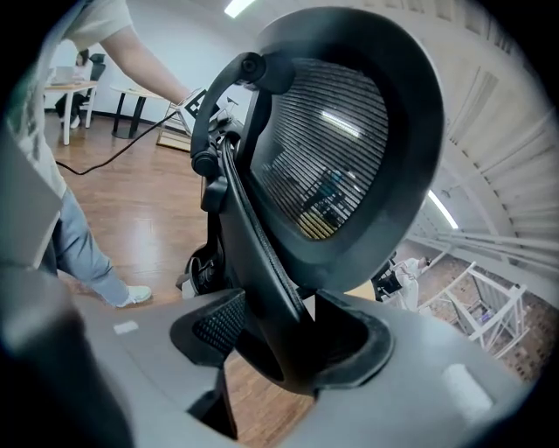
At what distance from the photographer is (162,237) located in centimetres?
89.1

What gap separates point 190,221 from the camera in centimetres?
118.5

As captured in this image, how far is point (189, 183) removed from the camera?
150.2cm

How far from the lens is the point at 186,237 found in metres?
1.056

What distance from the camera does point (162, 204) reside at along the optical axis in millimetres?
1066

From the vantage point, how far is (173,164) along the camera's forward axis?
149.3cm

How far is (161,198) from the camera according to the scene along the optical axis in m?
1.087

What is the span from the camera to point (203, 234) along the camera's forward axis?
46.91 inches
